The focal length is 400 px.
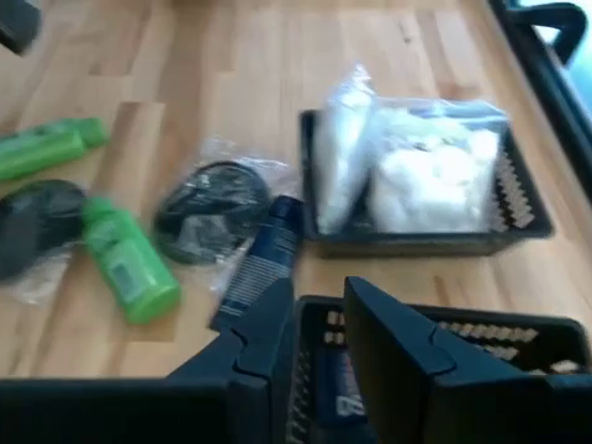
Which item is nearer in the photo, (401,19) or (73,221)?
(73,221)

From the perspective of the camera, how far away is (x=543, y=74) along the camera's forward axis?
396 mm

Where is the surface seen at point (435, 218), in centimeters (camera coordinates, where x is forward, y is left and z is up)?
(27.1, -9.4, 0.2)

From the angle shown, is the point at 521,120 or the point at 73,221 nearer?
the point at 73,221

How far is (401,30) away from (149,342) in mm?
417

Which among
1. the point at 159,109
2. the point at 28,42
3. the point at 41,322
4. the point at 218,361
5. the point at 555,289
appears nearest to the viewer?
the point at 218,361

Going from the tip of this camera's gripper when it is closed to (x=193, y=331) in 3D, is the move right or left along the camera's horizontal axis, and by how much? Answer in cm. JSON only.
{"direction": "left", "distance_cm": 7.6}

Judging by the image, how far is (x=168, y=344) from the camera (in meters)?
0.257

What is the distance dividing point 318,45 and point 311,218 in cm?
26.3

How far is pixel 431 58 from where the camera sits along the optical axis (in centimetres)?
42.9

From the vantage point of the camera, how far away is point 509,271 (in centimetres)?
29.1

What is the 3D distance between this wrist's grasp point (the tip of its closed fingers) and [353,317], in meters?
0.017

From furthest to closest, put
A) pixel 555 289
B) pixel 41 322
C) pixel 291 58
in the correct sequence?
pixel 291 58
pixel 555 289
pixel 41 322

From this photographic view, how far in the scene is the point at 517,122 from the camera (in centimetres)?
37.7

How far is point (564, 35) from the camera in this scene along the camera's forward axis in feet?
1.421

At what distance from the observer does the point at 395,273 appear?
0.947 feet

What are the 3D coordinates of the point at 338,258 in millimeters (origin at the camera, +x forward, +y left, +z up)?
(293, -31, -27)

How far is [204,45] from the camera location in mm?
433

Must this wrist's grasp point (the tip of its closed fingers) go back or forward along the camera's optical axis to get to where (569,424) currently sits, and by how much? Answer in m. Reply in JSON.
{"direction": "back", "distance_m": 0.073}

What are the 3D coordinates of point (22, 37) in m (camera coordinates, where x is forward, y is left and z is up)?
(0.232, 0.163, 0.110)

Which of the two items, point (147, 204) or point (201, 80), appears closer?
point (147, 204)

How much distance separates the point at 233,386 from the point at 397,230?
0.250m

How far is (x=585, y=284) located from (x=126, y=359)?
1.045 ft

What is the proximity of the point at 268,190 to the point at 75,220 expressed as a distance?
0.148 m

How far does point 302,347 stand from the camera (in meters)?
0.231

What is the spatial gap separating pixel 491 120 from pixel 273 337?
0.260 metres

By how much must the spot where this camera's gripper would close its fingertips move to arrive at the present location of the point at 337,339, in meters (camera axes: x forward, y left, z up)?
(0.131, -0.017, -0.052)
